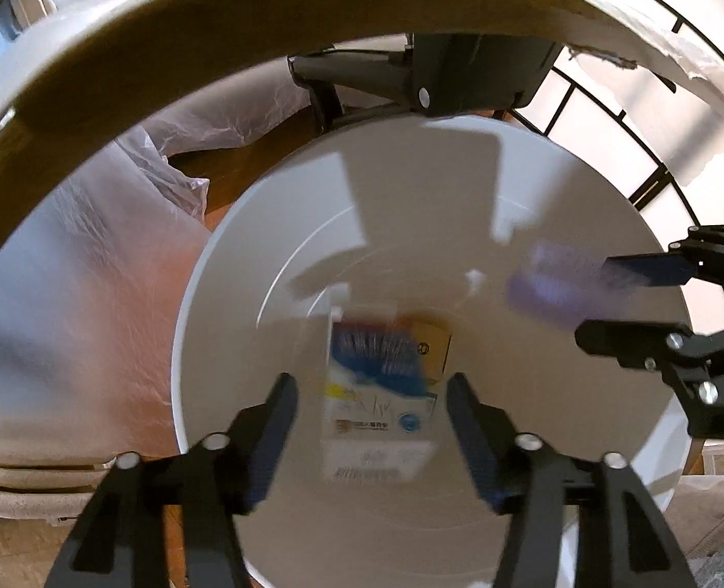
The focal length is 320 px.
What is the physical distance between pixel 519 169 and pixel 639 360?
0.127 metres

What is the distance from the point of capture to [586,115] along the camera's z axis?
89.2 centimetres

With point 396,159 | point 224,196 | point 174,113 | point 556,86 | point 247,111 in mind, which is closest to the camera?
point 396,159

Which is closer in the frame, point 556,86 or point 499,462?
point 499,462

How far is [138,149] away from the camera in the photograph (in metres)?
0.351

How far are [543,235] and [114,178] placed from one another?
508mm

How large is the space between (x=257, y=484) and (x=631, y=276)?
168 millimetres

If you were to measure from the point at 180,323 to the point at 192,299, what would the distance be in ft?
0.039

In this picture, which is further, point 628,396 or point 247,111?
point 247,111

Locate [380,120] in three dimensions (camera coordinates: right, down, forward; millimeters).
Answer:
(9, -88, 143)

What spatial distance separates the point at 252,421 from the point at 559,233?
0.643 feet

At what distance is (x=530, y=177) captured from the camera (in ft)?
0.533

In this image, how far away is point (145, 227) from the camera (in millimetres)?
390

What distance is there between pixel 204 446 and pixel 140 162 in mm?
487

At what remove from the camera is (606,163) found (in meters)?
0.911

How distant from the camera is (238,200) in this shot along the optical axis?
0.132m

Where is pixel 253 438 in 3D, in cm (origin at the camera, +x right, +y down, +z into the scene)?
(-2.9, 3.8, 7.5)

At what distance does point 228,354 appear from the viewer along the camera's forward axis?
0.138 metres

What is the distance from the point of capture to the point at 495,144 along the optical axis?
0.155 metres

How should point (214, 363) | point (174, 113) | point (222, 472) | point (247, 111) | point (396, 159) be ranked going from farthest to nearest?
point (247, 111), point (174, 113), point (396, 159), point (214, 363), point (222, 472)

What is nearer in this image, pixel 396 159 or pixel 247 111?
pixel 396 159

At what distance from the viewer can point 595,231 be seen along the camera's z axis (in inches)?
6.07

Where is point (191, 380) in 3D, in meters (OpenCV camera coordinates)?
(-0.069, 0.034, 0.110)
